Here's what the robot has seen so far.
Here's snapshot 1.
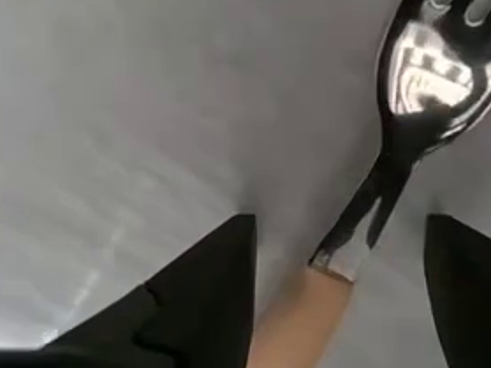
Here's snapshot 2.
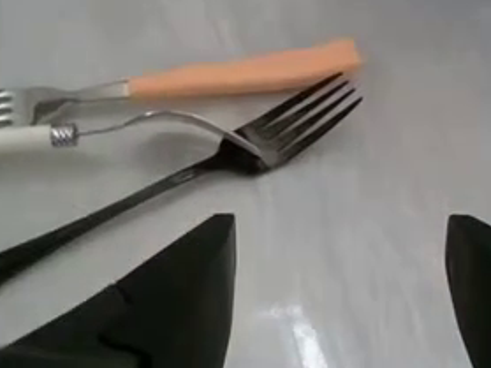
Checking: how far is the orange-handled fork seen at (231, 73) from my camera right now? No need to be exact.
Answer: ~26 centimeters
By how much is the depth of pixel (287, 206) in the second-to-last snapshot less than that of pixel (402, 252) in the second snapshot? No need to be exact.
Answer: 13 centimeters
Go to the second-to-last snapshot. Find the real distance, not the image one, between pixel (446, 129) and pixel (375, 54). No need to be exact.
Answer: ~2 centimeters
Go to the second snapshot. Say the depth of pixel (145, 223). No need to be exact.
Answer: ~24 centimeters
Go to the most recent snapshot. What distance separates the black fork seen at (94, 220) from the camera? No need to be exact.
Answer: ~23 centimeters
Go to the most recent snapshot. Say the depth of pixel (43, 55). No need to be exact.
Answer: ~27 centimeters
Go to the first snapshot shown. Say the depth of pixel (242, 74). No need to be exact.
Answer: ~10 centimeters
